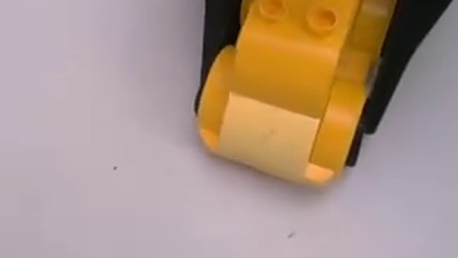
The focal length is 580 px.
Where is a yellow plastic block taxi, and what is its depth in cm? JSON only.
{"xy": [292, 46], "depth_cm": 18.5}
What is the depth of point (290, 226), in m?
0.222
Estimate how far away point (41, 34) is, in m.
0.272
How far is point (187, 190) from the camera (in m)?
0.234
